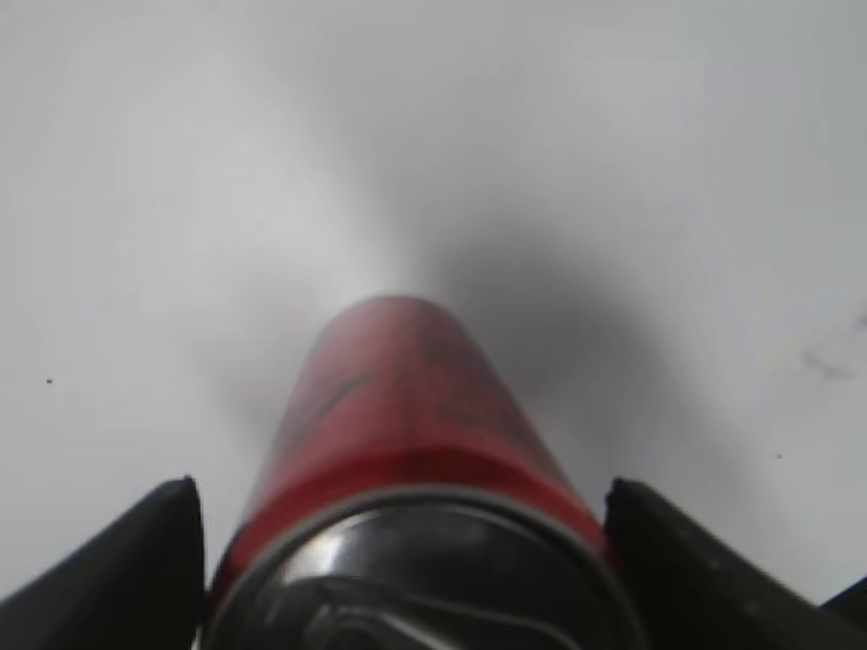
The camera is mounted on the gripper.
**from the fingertips, is the can near (x=416, y=569) under 4.4 cm away
Options: No | Yes**
Yes

